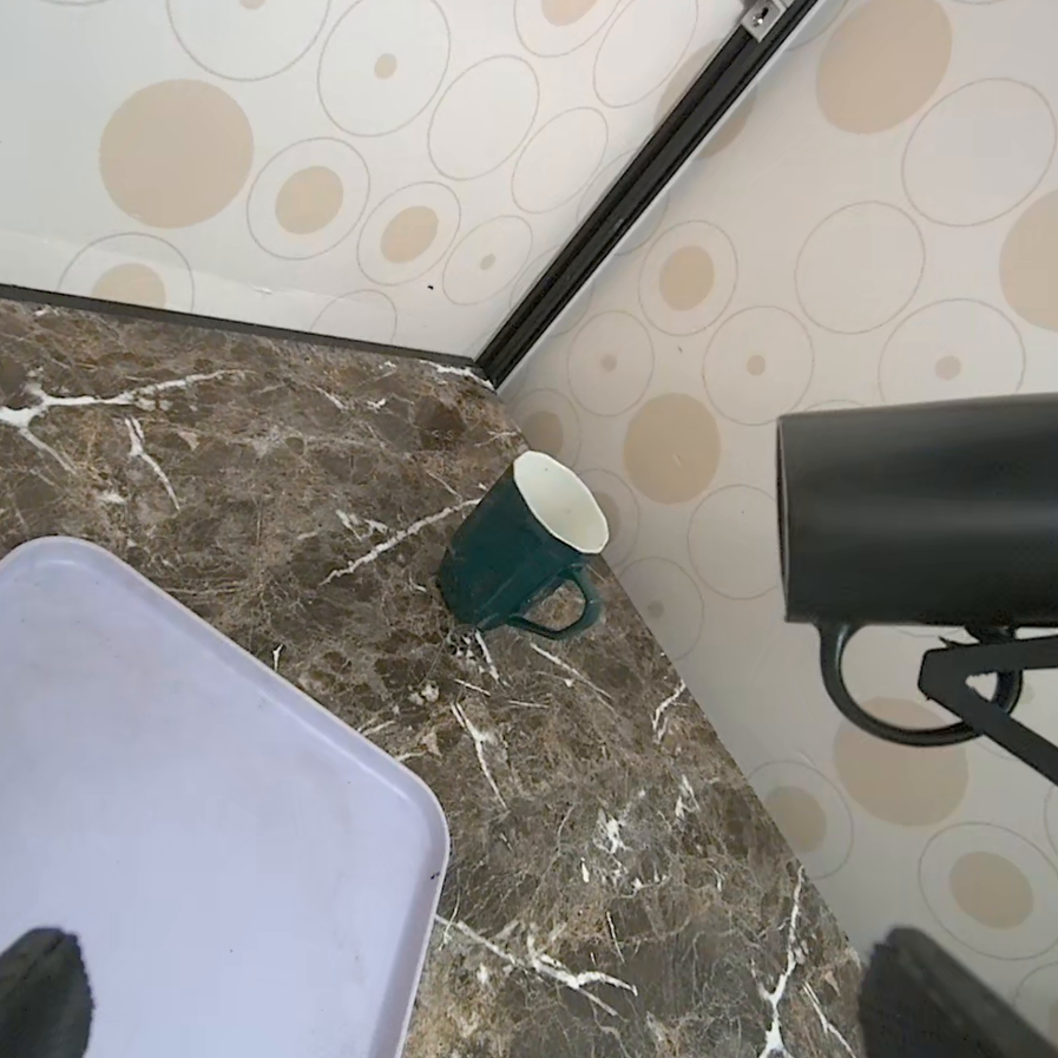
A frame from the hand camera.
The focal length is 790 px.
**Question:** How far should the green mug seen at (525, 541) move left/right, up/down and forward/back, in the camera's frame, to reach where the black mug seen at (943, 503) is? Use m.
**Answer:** Right by 0.128 m, up by 0.017 m and back by 0.249 m.

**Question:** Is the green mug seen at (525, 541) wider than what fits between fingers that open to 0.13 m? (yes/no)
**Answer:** No.

